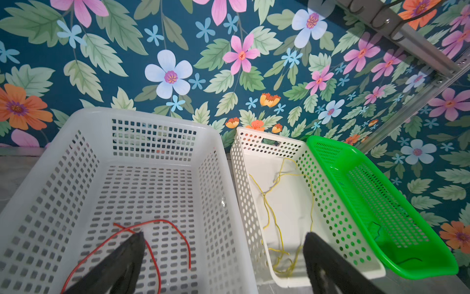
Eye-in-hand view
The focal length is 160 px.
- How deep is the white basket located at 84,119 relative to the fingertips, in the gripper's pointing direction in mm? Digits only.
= 208
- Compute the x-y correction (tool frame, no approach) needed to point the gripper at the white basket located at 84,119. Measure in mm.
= left by 242 / up by 2
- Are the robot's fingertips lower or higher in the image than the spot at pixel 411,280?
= higher
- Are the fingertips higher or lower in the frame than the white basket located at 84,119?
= lower
